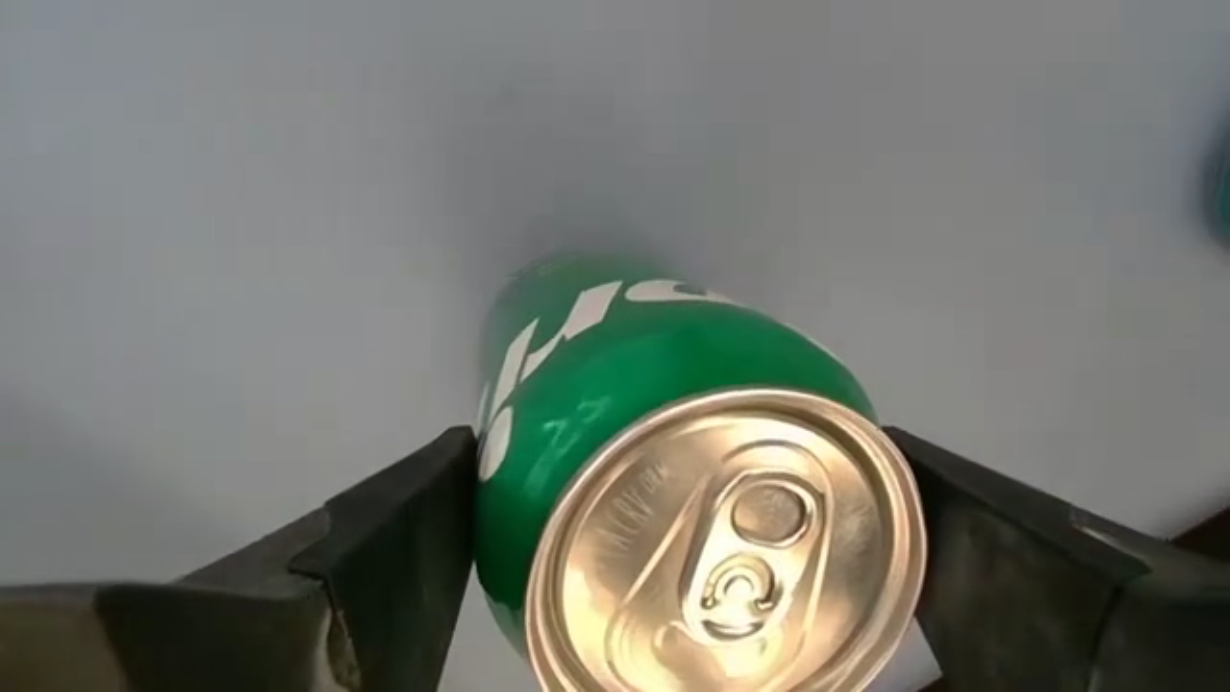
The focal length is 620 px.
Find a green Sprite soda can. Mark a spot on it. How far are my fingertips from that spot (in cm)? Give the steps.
Where the fingertips would meet: at (678, 460), depth ≈ 11.0 cm
Green Sprite soda can: at (702, 541), depth ≈ 7.9 cm
Ahead = object depth - fingertip depth = 7.9 - 11.0 = -3.1 cm
Right of the fingertips ≈ 0.0 cm
Down from the fingertips ≈ 0.5 cm
Distance = √(ahead² + right² + down²) = √((-3.1)² + 0.0² + 0.5²) = 3.1 cm
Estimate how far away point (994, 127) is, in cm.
17.0
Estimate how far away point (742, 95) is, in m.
0.17
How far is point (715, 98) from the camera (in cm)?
16.8
